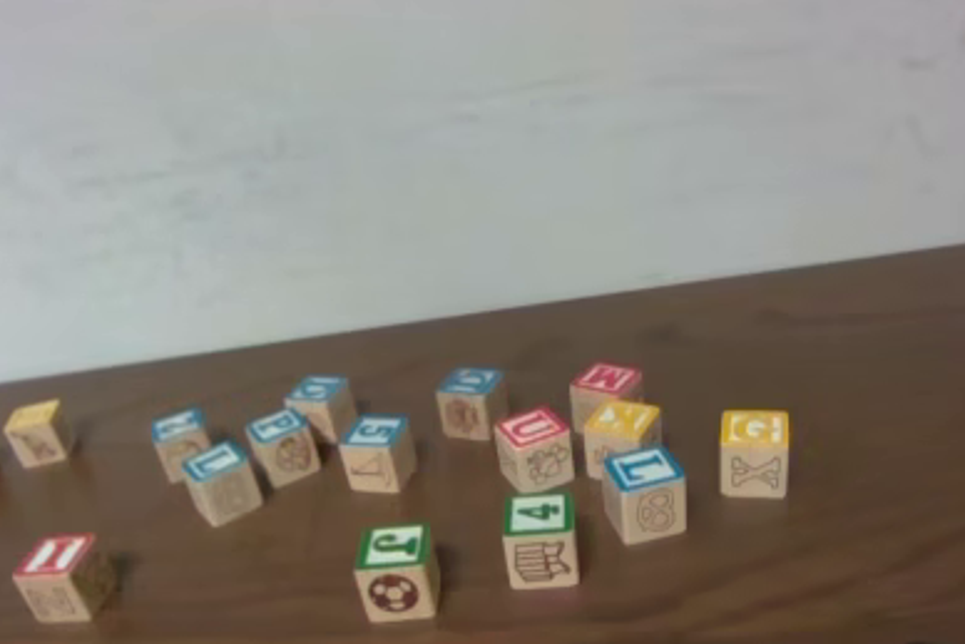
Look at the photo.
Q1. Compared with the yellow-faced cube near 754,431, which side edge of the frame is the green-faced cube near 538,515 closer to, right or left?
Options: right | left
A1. left

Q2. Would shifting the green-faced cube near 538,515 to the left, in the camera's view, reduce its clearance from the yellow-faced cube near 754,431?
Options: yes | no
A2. no

